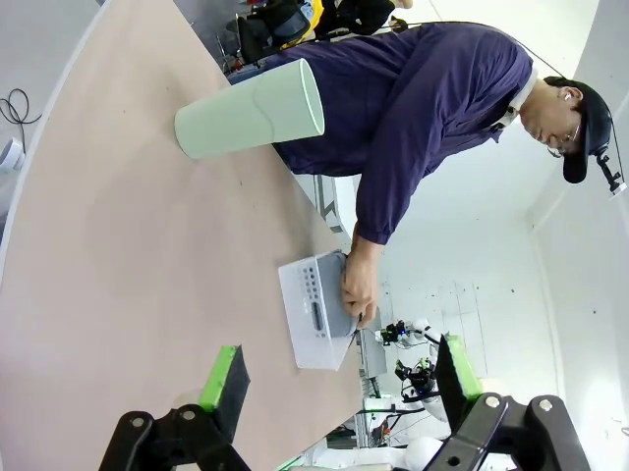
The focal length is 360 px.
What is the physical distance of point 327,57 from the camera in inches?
27.38

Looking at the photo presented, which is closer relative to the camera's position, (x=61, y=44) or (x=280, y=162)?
(x=280, y=162)

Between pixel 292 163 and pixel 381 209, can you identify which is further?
pixel 292 163

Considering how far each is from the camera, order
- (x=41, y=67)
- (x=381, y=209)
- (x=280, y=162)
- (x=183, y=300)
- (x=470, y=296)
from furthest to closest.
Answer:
(x=470, y=296) → (x=41, y=67) → (x=280, y=162) → (x=381, y=209) → (x=183, y=300)

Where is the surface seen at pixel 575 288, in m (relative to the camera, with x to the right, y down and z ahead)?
(2.281, 0.421, 2.505)

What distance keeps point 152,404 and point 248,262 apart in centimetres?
27.4

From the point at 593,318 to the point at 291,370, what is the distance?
283.9 centimetres

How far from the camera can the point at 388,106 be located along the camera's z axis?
66.6cm

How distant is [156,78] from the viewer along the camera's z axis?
0.347 m

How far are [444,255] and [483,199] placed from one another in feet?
2.316

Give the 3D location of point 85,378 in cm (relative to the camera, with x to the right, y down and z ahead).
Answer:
(-16.7, 10.0, 20.8)

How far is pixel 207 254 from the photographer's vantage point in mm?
412

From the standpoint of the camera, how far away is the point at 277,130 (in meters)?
0.361

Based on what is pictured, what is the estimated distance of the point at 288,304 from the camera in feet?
2.047

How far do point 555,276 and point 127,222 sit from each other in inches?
140.02

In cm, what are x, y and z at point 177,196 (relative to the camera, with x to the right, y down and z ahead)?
(-15.0, -4.8, 36.8)

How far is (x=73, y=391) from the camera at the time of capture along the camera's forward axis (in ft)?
0.637

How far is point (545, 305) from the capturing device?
2.946 meters

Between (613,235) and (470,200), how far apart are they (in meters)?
1.529

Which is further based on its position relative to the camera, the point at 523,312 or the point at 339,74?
the point at 523,312

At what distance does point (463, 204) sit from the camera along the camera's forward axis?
3356mm

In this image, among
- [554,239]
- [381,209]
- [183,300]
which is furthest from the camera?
[554,239]

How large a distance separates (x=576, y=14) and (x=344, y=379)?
2.756 m
